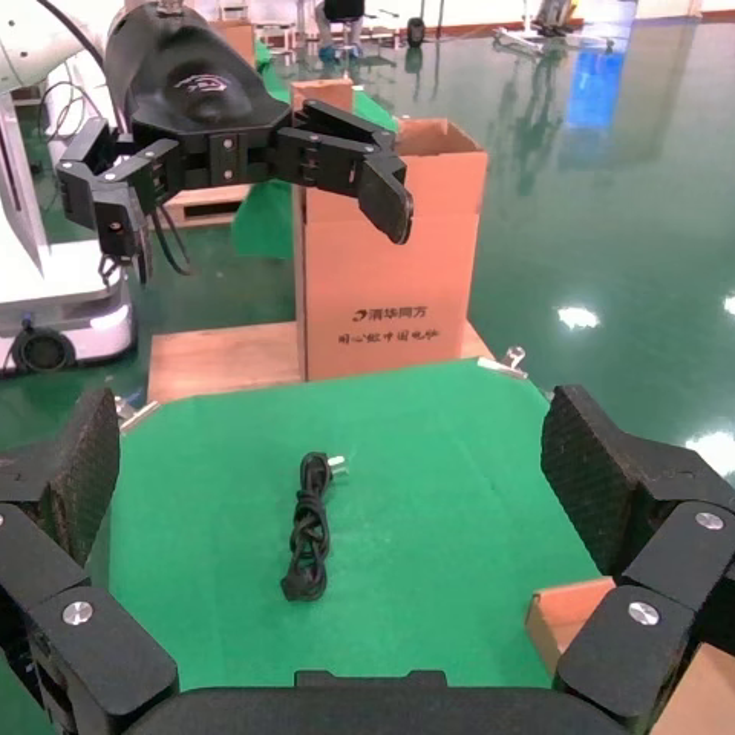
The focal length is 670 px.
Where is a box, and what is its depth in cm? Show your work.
Position in the image: (380, 290)
Edges: (296, 249), (475, 249)
Apparent size = 475 - 296 = 179 px
Actual size ≈ 42.2 cm
Distance from the camera = focal length * actual size / apparent size = 670 * 42.2 / 179 = 158.0 cm
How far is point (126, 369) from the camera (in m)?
2.217
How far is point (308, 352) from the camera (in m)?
1.692
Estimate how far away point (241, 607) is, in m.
0.689
